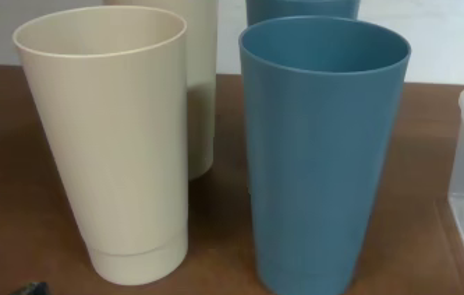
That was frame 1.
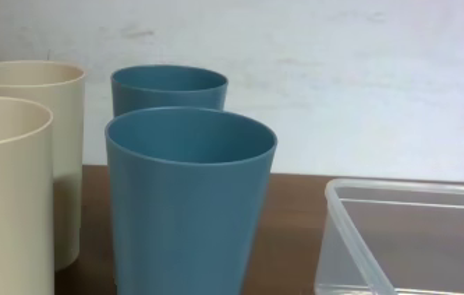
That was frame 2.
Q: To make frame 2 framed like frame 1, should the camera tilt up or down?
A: Down.
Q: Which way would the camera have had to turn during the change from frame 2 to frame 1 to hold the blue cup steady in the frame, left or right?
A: Right.
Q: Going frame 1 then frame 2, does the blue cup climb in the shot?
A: No.
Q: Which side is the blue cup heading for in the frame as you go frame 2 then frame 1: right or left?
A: Right.
